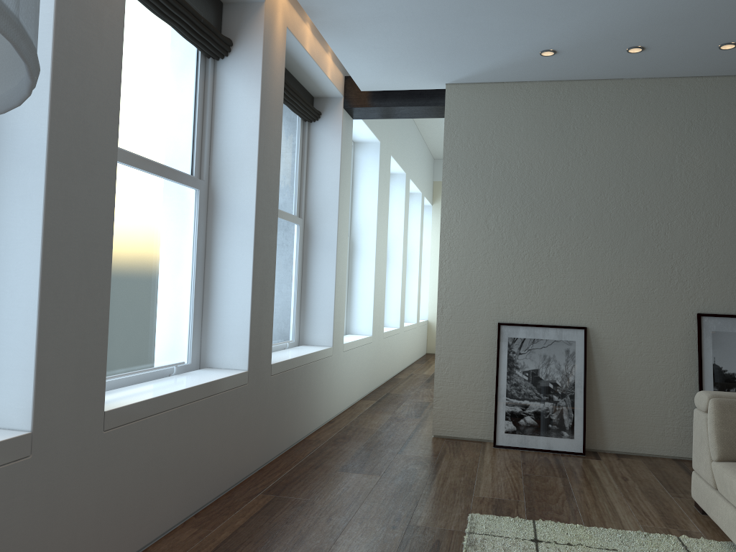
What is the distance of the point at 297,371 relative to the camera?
4.90 m

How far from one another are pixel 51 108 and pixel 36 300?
0.66m

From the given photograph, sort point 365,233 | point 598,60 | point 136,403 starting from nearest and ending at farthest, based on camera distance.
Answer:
1. point 136,403
2. point 598,60
3. point 365,233

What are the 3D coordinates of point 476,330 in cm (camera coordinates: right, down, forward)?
(91, 45, 531)

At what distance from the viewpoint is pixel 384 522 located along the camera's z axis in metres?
3.32

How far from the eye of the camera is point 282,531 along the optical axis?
3136 millimetres

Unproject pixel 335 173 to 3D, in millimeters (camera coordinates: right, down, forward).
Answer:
(-304, -951, 5916)

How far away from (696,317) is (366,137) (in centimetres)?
408

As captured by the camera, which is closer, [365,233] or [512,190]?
[512,190]

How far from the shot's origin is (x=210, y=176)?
4049 millimetres

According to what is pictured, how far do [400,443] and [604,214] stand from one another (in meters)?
2.46

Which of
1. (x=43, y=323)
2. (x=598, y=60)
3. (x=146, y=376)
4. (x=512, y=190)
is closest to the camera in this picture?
(x=43, y=323)

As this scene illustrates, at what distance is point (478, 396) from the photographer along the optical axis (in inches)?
208

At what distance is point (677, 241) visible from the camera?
500 cm

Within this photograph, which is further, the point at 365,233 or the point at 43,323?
the point at 365,233

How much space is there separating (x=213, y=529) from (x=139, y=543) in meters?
0.41

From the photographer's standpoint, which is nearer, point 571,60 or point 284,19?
point 284,19

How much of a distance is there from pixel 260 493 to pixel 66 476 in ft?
5.08

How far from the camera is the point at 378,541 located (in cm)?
306

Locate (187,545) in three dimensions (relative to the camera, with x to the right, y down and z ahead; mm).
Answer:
(-824, 1235, 2917)

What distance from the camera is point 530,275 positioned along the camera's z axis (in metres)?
5.23

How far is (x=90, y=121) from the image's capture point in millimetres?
2388

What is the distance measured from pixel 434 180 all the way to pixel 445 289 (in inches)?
310
